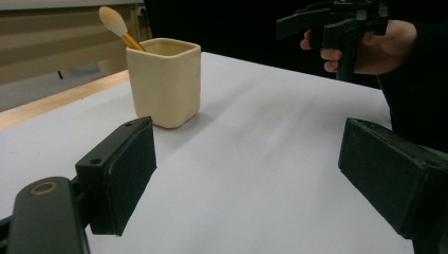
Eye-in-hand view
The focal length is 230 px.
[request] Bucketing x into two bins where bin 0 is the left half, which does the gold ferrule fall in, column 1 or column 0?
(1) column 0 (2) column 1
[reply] (1) column 0
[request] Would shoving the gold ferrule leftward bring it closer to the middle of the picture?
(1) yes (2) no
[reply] (2) no
